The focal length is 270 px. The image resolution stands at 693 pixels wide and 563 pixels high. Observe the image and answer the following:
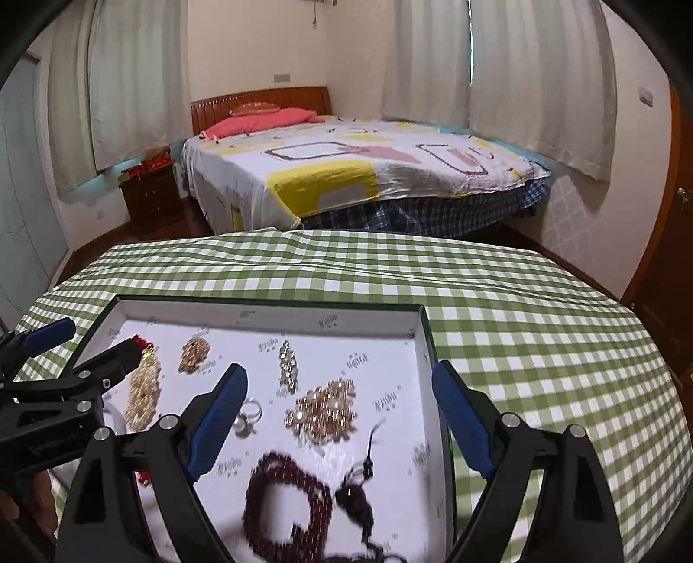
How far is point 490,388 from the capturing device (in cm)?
17.6

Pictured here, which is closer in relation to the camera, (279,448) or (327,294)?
(279,448)

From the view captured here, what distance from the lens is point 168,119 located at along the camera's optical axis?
144.0cm

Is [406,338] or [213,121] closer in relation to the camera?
[406,338]

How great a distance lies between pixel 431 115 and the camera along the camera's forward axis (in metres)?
1.339

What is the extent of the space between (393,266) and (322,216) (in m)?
0.189

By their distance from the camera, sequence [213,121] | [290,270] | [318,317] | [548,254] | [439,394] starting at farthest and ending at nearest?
[213,121] > [548,254] > [290,270] > [318,317] > [439,394]

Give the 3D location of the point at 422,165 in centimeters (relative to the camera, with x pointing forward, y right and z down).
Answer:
(57.3, 20.9, -32.5)

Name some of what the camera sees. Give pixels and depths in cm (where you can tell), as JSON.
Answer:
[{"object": "dark red bead bracelet", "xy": [285, 503]}, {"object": "pearl ring", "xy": [246, 418]}, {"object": "brooch", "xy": [324, 409], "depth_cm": 16.5}]

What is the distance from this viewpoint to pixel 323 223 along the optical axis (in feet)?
1.552

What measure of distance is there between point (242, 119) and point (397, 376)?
2072 mm

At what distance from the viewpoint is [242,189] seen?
485 millimetres

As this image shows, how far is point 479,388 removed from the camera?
0.178 m

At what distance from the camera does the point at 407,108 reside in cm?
146.5

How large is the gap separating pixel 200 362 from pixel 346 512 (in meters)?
0.165

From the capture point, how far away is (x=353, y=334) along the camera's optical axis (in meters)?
0.223

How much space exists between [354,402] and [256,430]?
0.071 m

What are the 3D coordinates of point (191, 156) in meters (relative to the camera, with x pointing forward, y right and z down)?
(1.338, -0.940, -0.900)
